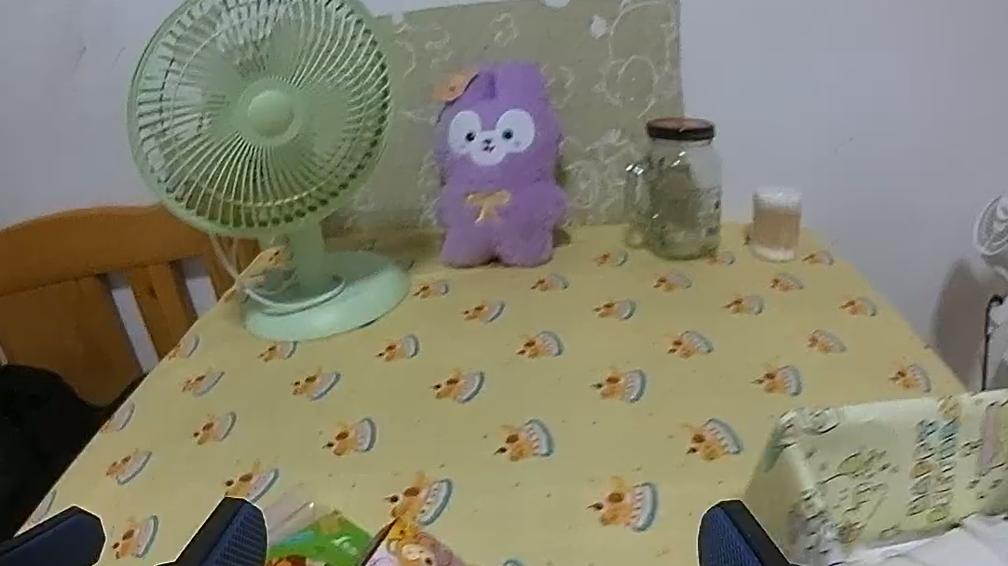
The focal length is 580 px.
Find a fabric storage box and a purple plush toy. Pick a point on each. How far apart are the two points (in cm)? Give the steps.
Fabric storage box: pixel (870, 472), depth ≈ 20.0 cm
Purple plush toy: pixel (497, 136), depth ≈ 56.3 cm
Difference in the image plane ≈ 30.9 cm
Depth difference = 56.3 - 20.0 = 36.3 cm
Total distance = √(difference in the image plane² + depth difference²) = √(30.9² + 36.3²) = 47.7 cm
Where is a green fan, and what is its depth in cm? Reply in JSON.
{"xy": [260, 98], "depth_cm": 36.6}
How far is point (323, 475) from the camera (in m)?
0.352
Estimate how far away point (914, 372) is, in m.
0.358
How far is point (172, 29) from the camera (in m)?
0.328
